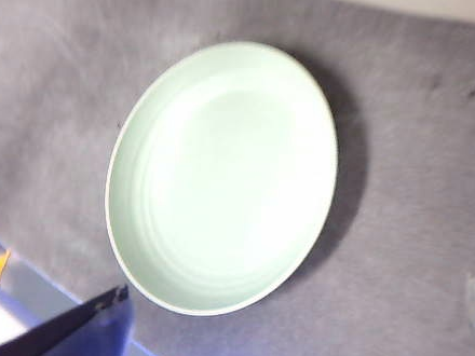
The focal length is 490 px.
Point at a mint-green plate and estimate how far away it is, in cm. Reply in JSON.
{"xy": [222, 168], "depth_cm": 36.4}
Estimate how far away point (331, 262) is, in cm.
31.7
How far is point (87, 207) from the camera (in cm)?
43.0
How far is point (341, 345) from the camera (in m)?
0.304
